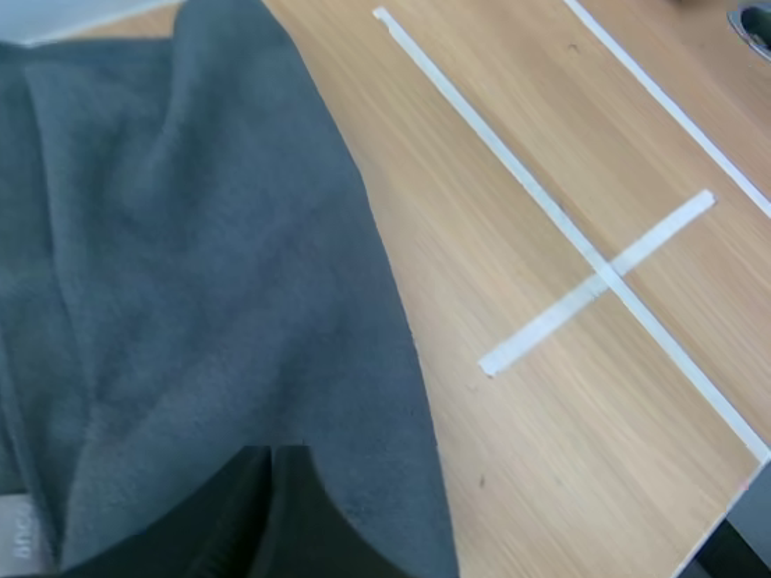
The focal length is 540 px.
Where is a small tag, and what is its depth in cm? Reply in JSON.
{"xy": [13, 539], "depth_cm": 21.6}
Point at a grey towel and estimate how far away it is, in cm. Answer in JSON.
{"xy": [149, 202], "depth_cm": 26.3}
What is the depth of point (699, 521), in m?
0.299
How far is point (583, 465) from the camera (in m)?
0.294
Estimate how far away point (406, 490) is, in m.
0.232
